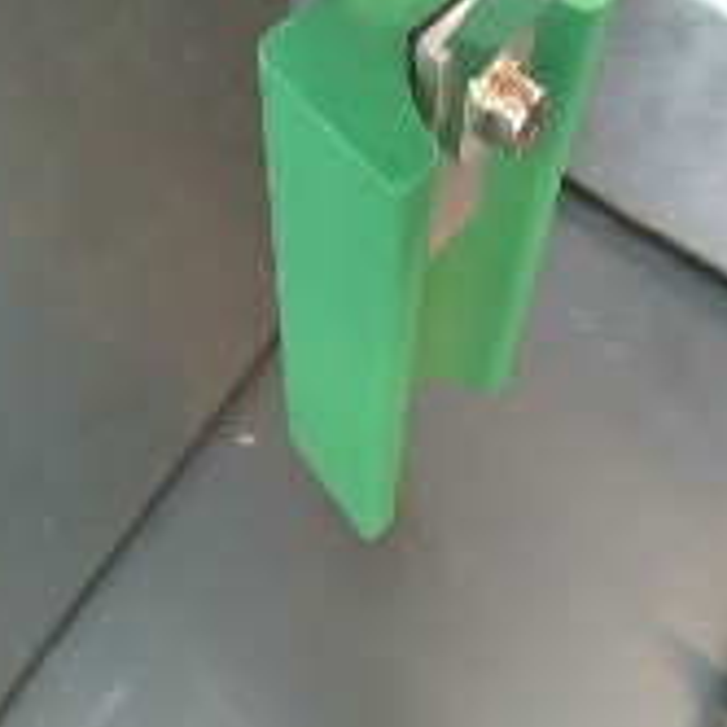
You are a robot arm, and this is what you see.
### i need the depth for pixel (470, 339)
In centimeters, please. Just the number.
20.0

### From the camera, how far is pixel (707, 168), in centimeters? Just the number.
32.9

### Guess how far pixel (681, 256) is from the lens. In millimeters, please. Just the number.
341

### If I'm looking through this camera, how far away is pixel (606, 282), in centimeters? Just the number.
33.7

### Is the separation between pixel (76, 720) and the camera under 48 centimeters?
yes

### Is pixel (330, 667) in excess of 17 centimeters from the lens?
yes

